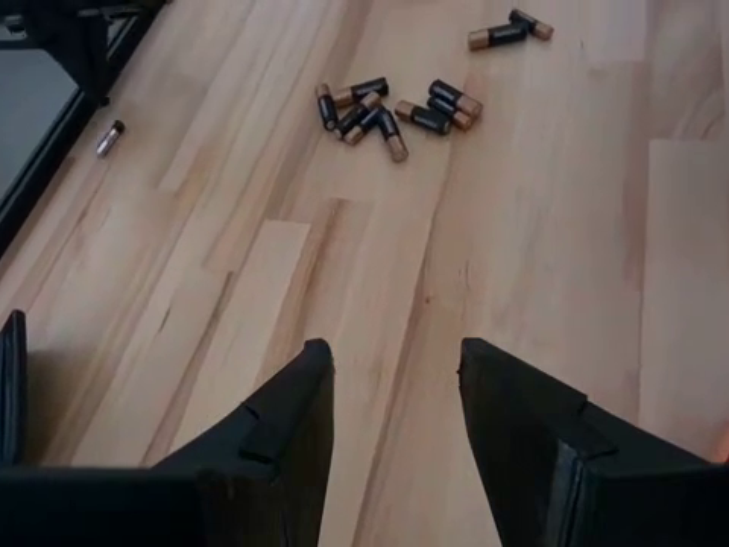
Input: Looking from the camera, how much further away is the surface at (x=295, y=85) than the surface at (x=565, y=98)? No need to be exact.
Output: 7 centimeters
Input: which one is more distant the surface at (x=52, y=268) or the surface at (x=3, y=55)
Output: The surface at (x=3, y=55)
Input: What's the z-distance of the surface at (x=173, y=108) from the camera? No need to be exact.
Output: 49 centimeters
